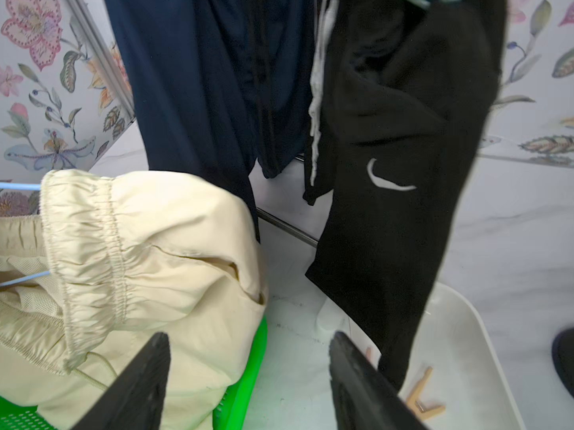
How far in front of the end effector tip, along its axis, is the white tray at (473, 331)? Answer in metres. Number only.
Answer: 0.173
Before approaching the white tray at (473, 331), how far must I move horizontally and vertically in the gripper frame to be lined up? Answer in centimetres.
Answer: 28.8 right, then 20.7 down
